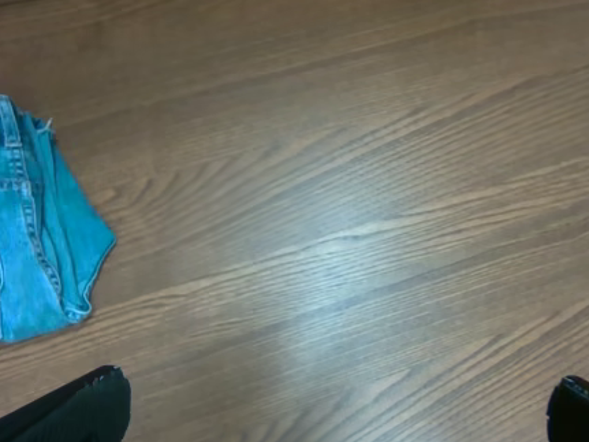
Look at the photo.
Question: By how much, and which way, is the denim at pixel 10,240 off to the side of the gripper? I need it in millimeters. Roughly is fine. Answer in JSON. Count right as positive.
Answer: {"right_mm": -305}

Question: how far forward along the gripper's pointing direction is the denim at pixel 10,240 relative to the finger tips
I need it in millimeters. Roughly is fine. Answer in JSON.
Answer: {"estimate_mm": 290}

